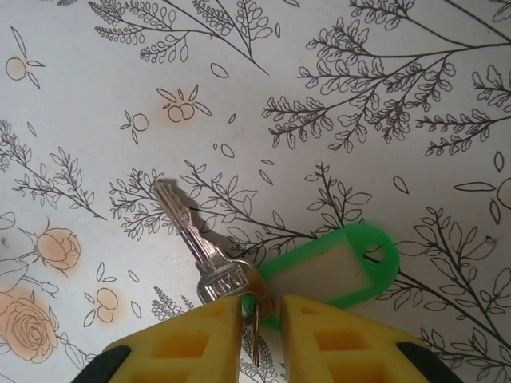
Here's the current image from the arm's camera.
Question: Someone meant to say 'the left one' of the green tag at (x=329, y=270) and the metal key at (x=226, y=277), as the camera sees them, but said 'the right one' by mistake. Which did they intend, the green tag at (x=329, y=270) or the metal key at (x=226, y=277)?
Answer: the metal key

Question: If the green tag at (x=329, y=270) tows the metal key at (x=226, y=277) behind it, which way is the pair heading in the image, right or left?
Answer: right

